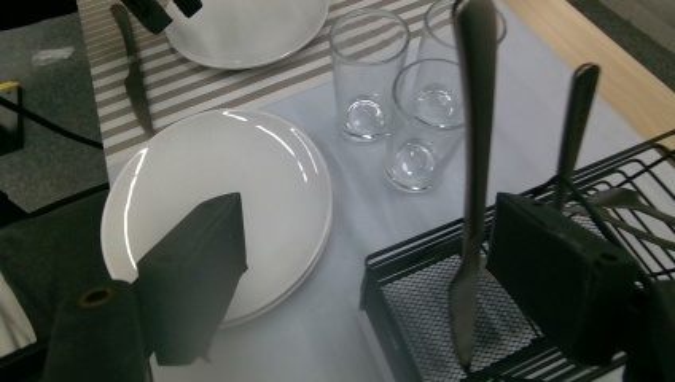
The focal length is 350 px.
i need the depth for the knife @ (472,183)
A) 56.9 cm B) 29.9 cm C) 108.3 cm D) 15.7 cm
=> D)
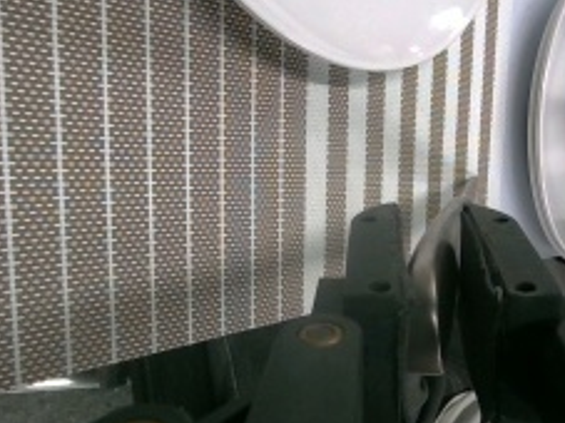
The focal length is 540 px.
i need the depth for the point at (56,317)
A) 5.2 cm B) 16.8 cm C) 9.4 cm
=> B)
